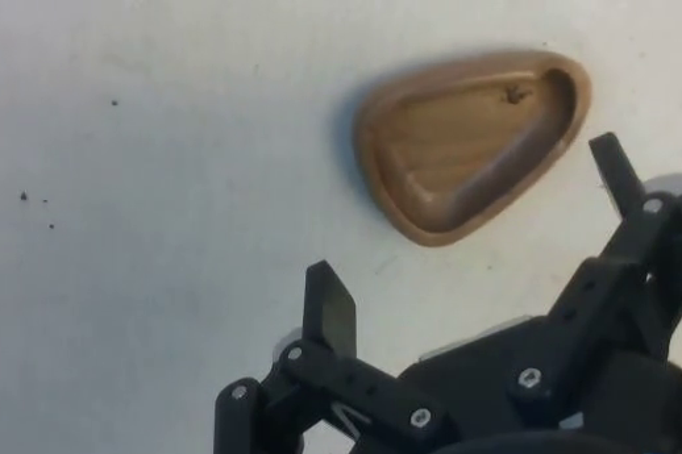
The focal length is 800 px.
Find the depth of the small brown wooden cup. 0.339 m
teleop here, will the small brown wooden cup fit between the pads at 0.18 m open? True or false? true
